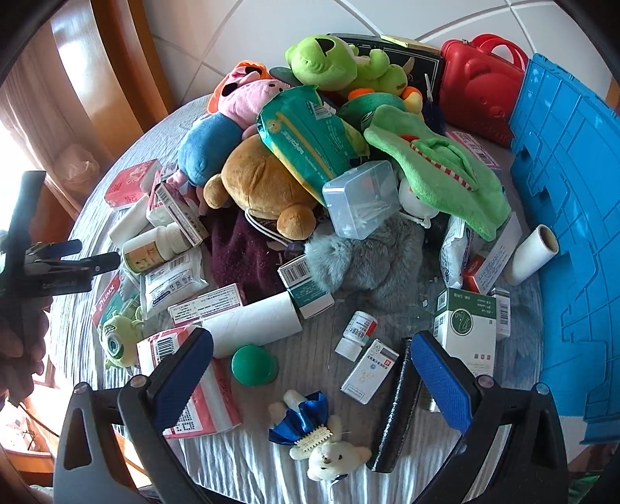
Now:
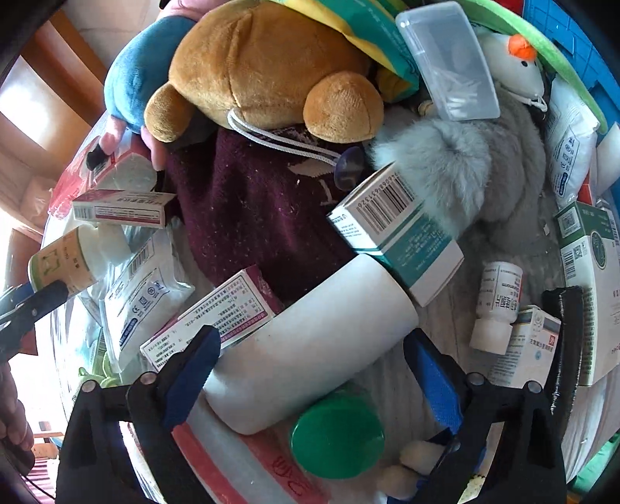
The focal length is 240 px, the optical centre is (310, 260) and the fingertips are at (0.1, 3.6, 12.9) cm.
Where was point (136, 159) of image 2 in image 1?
[190, 202]
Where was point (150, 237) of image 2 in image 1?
[187, 251]
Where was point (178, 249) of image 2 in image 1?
[203, 263]
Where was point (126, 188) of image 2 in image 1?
[180, 216]
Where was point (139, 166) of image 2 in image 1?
[191, 207]
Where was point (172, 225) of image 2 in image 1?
[201, 247]
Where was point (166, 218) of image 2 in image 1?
[200, 243]
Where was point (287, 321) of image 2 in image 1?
[242, 311]
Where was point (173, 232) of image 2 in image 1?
[201, 252]
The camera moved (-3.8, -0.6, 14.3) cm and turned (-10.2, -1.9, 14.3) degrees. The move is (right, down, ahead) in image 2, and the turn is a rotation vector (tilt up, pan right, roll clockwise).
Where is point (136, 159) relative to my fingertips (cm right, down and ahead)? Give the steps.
In image 1: (190, 202)
Lens distortion: too large to triangulate
Depth ≈ 13.6 cm
Right of the camera ≈ -13.3 cm
Down from the camera ≈ -7.8 cm
Offset = (right, down, depth) - fingertips = (-13.3, -7.8, 13.6) - (0.1, 3.6, 12.9) = (-13.4, -11.4, 0.7) cm
Between the fingers? no
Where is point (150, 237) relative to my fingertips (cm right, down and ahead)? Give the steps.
In image 1: (187, 251)
Lens distortion: too large to triangulate
Depth ≈ 13.8 cm
Right of the camera ≈ -11.0 cm
Down from the camera ≈ -1.6 cm
Offset = (right, down, depth) - fingertips = (-11.0, -1.6, 13.8) - (0.1, 3.6, 12.9) = (-11.1, -5.2, 0.9) cm
Between the fingers? no
